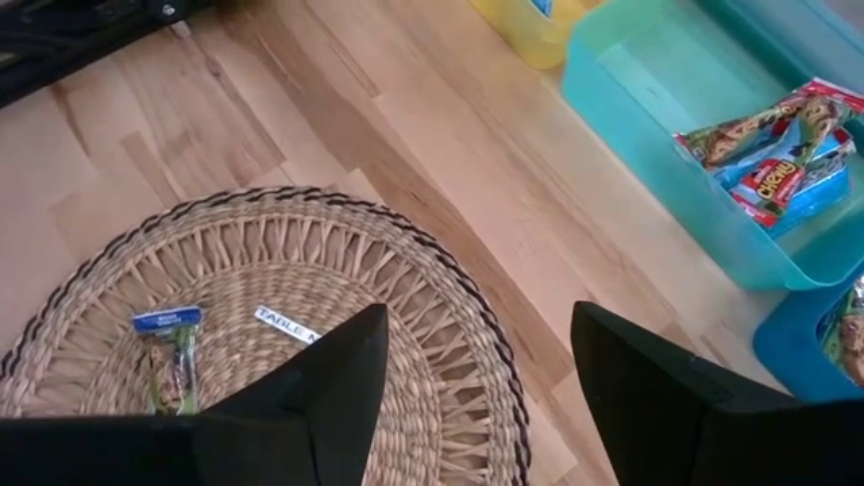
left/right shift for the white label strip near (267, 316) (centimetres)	left 14.0
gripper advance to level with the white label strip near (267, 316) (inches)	7.5
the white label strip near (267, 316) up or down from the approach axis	down
